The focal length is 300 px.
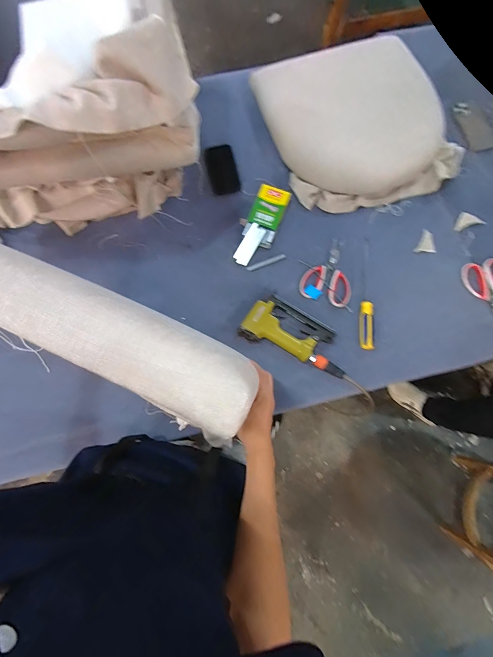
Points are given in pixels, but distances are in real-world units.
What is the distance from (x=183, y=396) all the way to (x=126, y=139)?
525 millimetres

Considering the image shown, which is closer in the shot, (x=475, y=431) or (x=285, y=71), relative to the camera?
(x=285, y=71)

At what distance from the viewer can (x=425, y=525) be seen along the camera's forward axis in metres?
1.29

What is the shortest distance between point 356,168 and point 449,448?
1.33 meters

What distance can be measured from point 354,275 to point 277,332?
249 mm

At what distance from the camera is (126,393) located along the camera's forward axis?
709mm

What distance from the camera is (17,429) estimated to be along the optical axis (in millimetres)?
690

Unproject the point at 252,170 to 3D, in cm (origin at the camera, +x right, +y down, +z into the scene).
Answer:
(1.7, -42.9, 82.9)

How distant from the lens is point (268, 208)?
76.9 centimetres

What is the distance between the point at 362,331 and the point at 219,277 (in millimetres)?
368

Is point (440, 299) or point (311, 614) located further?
point (311, 614)

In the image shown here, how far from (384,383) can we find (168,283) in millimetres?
565

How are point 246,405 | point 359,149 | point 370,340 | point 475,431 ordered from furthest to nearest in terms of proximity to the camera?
1. point 475,431
2. point 359,149
3. point 370,340
4. point 246,405

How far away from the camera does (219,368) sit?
0.26m

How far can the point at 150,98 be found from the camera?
17.41 inches

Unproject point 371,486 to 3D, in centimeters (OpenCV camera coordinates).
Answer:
(57.1, 72.1, 139.4)

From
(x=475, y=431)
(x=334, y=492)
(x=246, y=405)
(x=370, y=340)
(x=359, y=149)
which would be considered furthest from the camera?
(x=334, y=492)

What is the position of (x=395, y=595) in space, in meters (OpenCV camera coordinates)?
(0.633, 1.135, 1.295)

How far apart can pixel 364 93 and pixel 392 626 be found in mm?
1934

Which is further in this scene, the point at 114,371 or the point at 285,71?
the point at 285,71

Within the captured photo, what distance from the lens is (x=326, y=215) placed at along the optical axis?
801 mm

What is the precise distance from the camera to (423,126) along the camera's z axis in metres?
0.77

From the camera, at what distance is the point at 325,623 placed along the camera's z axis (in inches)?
47.76
